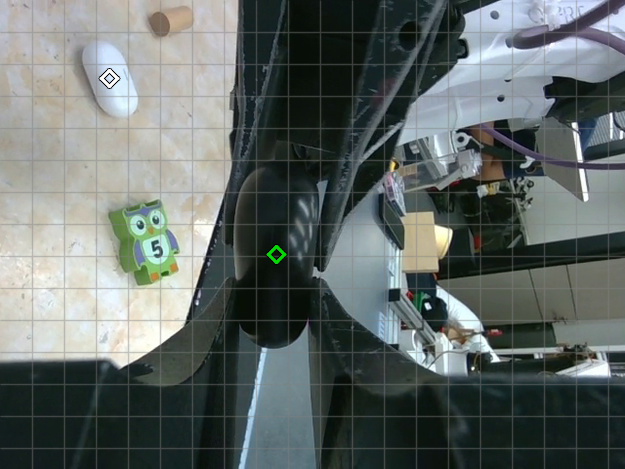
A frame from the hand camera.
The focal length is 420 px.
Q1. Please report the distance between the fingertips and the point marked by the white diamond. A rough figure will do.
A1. 12 inches.

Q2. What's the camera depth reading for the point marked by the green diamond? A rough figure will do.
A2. 4 inches.

